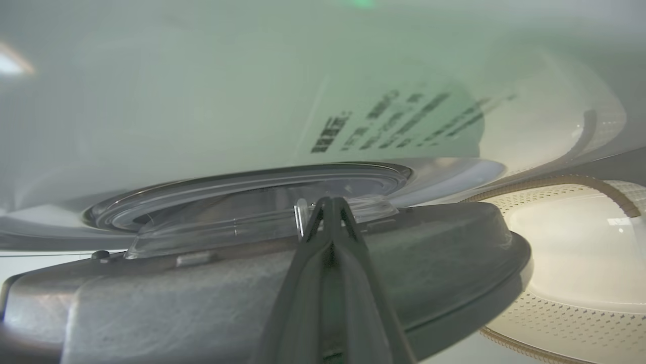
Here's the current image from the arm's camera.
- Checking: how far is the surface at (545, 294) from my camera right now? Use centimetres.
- around 38.5 cm
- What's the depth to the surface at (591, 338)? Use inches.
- around 12.3 in
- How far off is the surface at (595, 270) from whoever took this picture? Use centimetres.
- around 33.1 cm
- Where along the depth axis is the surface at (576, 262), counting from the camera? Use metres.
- around 0.350 m
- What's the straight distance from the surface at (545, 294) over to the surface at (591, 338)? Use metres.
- around 0.079 m
